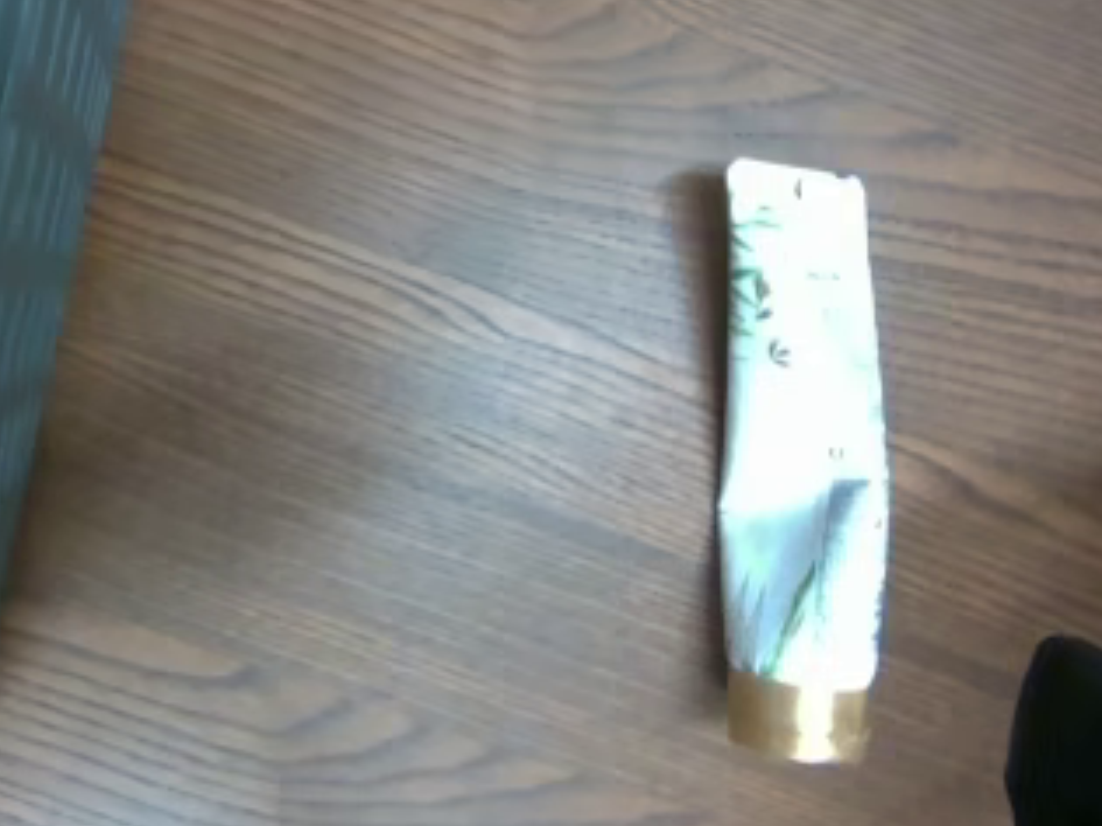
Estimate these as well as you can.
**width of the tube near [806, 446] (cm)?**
Somewhere near 5.5 cm.

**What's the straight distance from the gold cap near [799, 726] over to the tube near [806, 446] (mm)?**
It comes to 96 mm.

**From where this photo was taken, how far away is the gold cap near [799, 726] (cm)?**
39.0 cm, roughly.

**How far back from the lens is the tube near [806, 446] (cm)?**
About 40.1 cm.

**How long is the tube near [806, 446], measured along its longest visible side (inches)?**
Probably 8.3 in.

